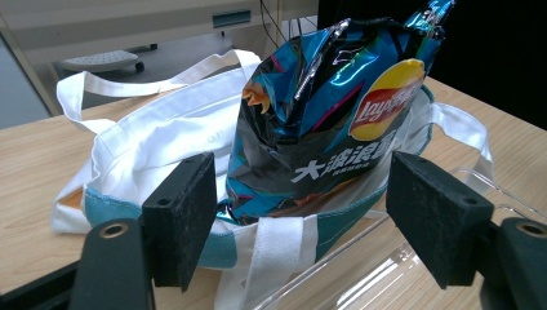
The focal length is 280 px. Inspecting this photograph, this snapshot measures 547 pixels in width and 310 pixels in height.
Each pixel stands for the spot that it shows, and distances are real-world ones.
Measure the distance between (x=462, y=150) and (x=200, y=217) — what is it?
38.8 centimetres

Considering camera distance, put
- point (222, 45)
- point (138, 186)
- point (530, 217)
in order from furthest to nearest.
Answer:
point (222, 45)
point (530, 217)
point (138, 186)

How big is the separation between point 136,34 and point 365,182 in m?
1.33

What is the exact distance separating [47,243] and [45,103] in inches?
47.90

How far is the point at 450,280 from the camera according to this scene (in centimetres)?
7.1

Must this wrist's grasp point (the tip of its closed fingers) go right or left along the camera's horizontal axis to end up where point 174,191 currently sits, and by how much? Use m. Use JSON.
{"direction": "left", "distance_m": 0.036}

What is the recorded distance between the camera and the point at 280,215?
0.747 feet

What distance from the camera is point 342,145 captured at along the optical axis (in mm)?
171

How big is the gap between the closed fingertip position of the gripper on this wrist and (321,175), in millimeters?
80

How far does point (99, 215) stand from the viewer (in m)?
0.15

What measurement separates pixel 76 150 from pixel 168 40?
1137 millimetres

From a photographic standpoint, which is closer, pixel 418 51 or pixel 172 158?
pixel 418 51

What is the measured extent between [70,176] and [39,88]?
112.6cm

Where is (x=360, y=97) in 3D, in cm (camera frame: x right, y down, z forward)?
(4.6, -3.1, 14.8)

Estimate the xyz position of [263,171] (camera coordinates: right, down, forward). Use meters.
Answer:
(-0.007, 0.011, 0.192)

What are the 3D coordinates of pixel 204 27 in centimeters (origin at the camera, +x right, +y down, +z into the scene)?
(-33.7, -61.9, 135.6)

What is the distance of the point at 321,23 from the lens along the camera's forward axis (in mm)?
1464

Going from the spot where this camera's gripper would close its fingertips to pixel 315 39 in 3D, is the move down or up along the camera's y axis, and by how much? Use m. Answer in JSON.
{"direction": "up", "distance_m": 0.061}

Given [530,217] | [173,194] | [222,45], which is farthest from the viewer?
[222,45]

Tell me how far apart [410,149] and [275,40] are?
5.015ft

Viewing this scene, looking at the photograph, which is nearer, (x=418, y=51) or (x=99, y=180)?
(x=418, y=51)

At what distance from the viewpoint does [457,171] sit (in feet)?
1.08

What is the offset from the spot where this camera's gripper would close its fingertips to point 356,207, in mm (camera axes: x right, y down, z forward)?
(38, 23, 49)

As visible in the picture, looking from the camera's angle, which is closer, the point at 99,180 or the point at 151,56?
the point at 99,180

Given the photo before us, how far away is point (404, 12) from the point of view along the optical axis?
1.26m

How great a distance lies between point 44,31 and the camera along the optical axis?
1066mm

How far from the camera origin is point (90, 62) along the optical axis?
1604 millimetres
